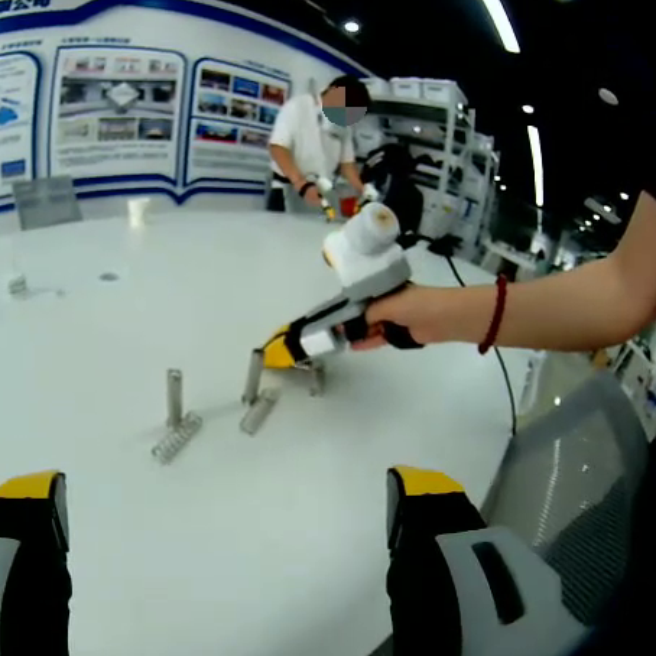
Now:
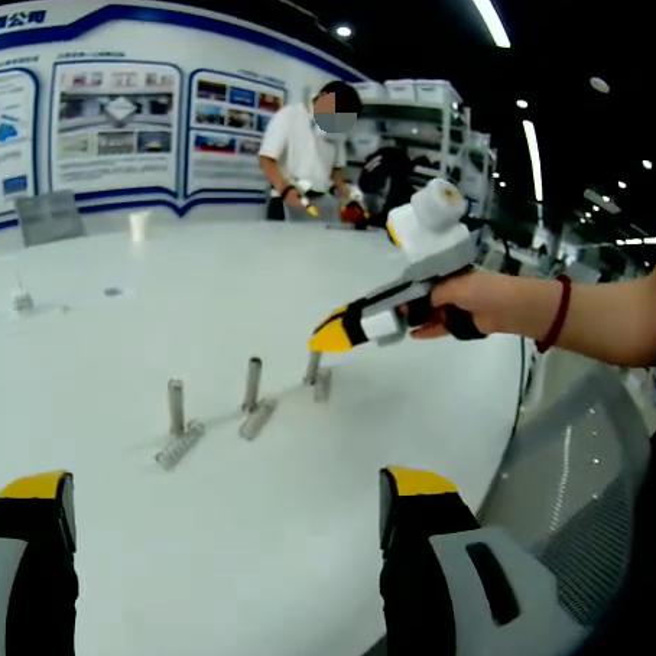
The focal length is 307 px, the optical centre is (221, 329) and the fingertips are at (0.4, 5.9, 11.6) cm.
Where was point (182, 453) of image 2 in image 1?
[180, 446]
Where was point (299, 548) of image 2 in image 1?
[301, 548]
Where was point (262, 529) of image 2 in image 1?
[262, 528]
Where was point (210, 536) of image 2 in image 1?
[209, 535]
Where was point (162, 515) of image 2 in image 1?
[159, 511]
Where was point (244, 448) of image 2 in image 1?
[244, 442]
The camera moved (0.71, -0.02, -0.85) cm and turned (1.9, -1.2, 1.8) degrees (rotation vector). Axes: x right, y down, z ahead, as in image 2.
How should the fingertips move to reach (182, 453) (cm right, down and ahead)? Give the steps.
In image 1: (180, 446)
Lens distortion: small
Without the rotation = (180, 446) rotated by (-1.9, 1.2, -1.8) degrees = (190, 459)
Parallax in x = 190 - 182 = 8 px, too small to triangulate
Depth ≈ 24.6 cm
Right of the camera ≈ -3.3 cm
Down from the camera ≈ 10.6 cm
Offset = (right, down, depth) - fingertips = (-3.3, 10.6, 24.6) - (0.4, 5.9, 11.6) = (-3.7, 4.7, 13.0) cm
Between the fingers? no
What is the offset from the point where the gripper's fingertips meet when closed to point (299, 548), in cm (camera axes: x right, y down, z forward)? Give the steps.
In image 1: (301, 548)
Lens distortion: too large to triangulate
Depth ≈ 16.9 cm
Right of the camera ≈ 5.5 cm
Down from the camera ≈ 15.3 cm
Offset = (right, down, depth) - fingertips = (5.5, 15.3, 16.9) - (0.4, 5.9, 11.6) = (5.1, 9.4, 5.3) cm
Between the fingers? no
